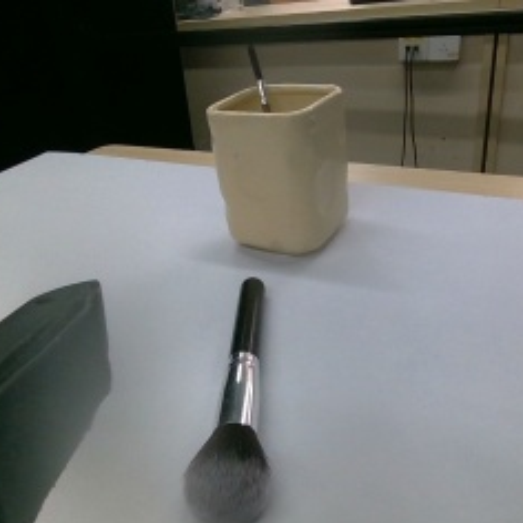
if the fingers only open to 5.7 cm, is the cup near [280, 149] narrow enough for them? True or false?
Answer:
false
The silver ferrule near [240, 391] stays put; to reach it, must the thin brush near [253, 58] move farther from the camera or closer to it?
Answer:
closer
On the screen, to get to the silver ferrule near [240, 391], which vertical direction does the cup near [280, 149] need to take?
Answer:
down
